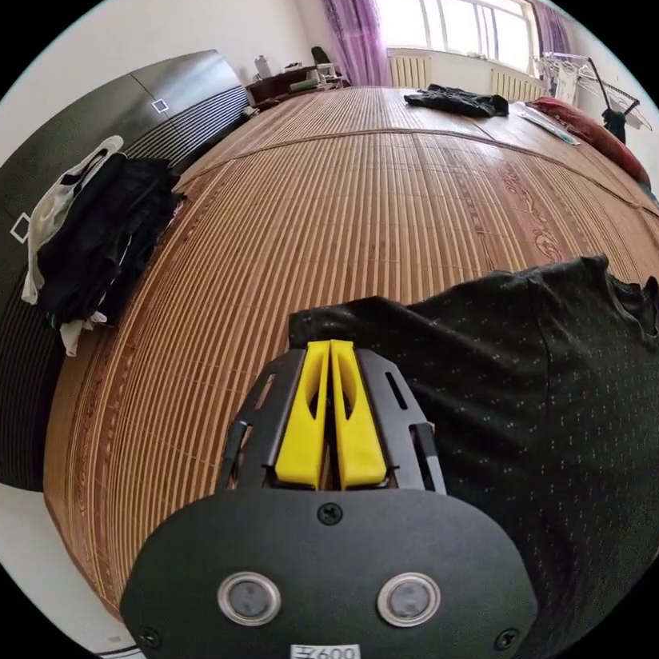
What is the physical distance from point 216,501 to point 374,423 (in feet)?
0.189

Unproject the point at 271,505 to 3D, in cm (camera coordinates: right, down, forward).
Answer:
(-1.4, 4.3, 4.4)

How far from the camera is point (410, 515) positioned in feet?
0.135

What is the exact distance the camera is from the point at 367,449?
0.218 ft

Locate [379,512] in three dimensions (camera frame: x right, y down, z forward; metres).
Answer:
(0.012, 0.044, 0.043)

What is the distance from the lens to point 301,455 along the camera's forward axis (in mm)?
65

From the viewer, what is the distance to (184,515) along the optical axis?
0.125 ft

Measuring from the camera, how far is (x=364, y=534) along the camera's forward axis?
1.50 inches

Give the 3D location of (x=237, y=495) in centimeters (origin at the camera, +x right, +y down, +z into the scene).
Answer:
(-2.4, 4.3, 4.6)

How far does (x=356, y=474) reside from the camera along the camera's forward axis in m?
0.059

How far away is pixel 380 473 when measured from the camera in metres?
0.059

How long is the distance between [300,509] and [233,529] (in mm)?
18

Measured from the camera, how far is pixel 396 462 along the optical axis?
0.061 m

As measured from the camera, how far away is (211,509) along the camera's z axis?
1.62 inches
